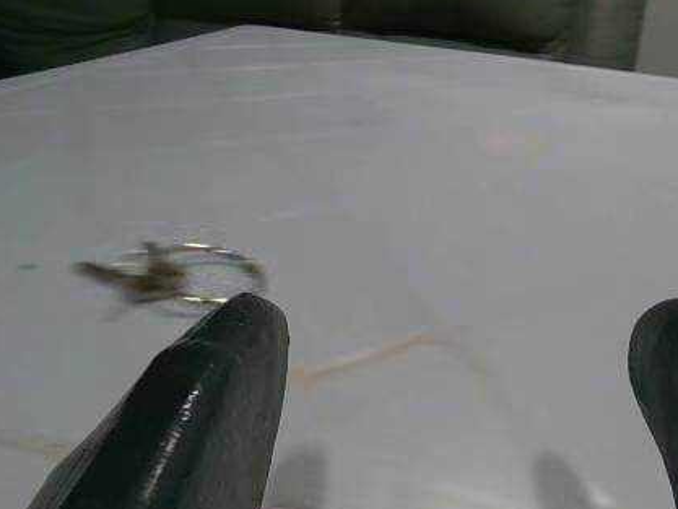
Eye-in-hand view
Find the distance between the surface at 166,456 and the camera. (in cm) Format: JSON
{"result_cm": 6.2}
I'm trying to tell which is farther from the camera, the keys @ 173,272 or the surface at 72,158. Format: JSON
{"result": "surface at 72,158"}
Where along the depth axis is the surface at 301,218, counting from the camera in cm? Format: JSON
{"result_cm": 31.7}
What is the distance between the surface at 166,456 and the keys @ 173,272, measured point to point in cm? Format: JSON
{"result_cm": 20.2}
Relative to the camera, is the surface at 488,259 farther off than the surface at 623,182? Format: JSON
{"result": false}
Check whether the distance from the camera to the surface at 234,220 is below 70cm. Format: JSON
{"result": true}
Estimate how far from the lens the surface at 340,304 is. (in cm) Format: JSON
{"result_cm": 24.4}
